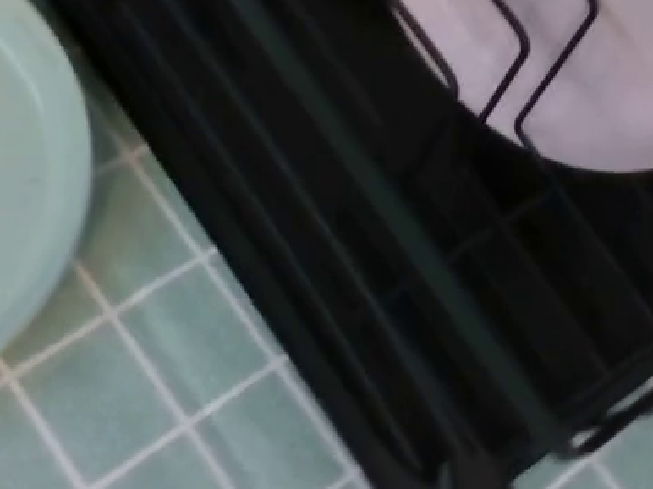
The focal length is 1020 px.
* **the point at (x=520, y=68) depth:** 37 cm
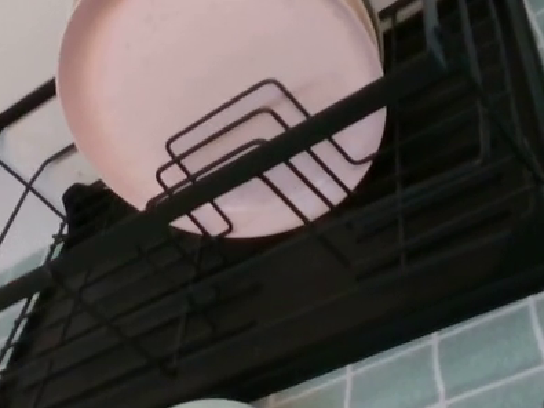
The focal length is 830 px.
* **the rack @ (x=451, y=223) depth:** 39 cm
